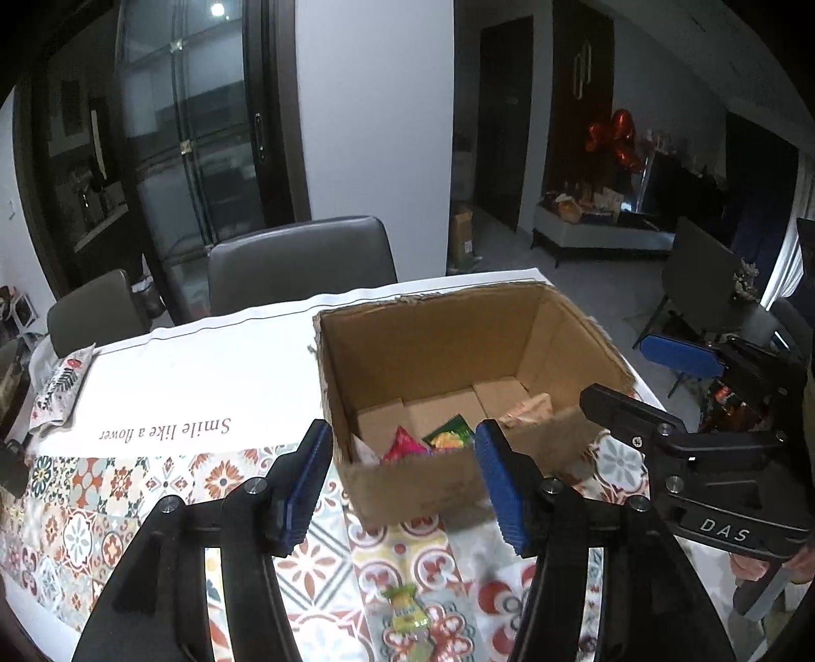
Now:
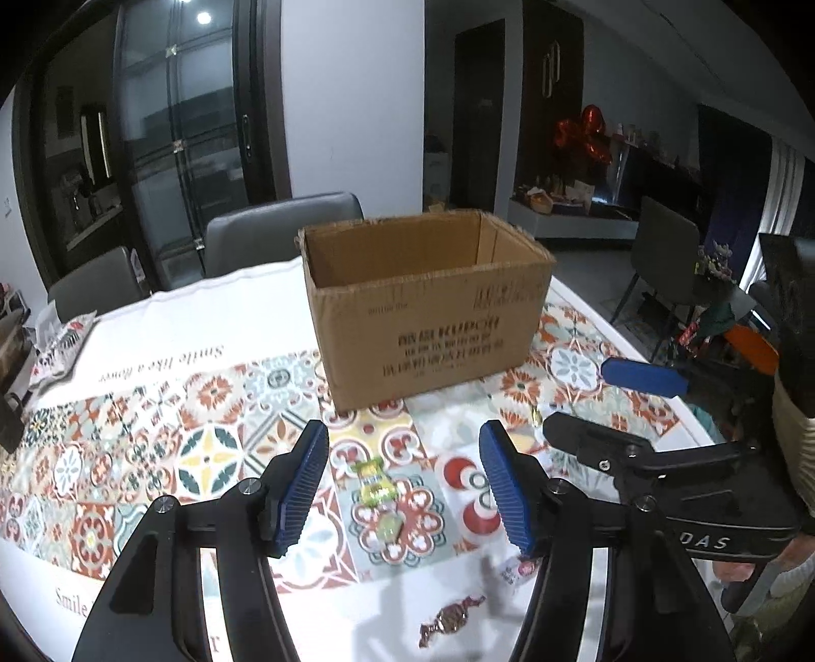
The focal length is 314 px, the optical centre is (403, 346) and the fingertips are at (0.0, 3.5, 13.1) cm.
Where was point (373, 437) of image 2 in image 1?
[405, 559]
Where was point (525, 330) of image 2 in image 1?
[579, 435]
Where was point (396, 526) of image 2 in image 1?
[427, 653]
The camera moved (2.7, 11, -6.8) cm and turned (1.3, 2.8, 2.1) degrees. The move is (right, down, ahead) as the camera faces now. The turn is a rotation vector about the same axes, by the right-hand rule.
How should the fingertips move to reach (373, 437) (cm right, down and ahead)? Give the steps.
Match in image 1: (405, 559)
Lens distortion: too large to triangulate
Depth ~ 30.4 cm
Right of the camera ~ -3.0 cm
Down from the camera ~ 9.1 cm
From the fingertips = (right, down, depth) - fingertips = (-3.0, 9.1, 30.4) - (0.0, 3.5, 13.1) = (-3.0, 5.6, 17.3) cm
Would the fingertips close on that exact spot? no
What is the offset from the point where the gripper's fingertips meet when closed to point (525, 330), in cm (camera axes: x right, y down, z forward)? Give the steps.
Match in image 1: (579, 435)
Lens distortion: too large to triangulate
Depth ~ 32.4 cm
Right of the camera ~ 13.3 cm
Down from the camera ~ -1.8 cm
From the fingertips = (right, down, depth) - fingertips = (13.3, -1.8, 32.4) - (0.0, 3.5, 13.1) = (13.3, -5.3, 19.3) cm
Would the fingertips close on that exact spot? no
